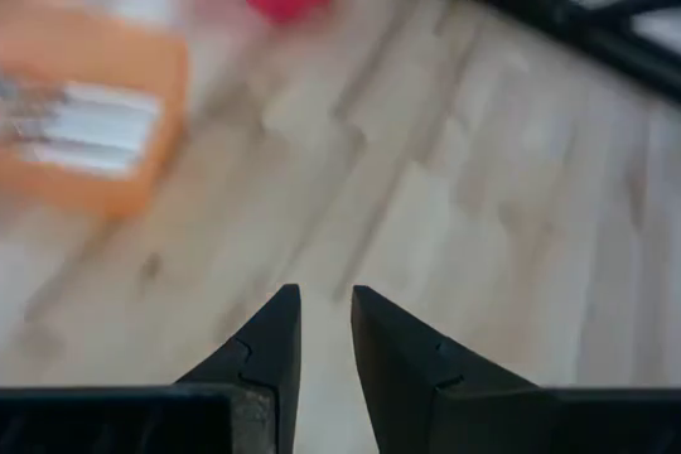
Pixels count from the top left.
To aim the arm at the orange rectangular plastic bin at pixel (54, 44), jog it 191 millimetres left and 84 millimetres up.
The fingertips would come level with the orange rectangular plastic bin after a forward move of 243 millimetres.
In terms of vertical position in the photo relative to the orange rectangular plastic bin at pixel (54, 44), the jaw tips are further down.
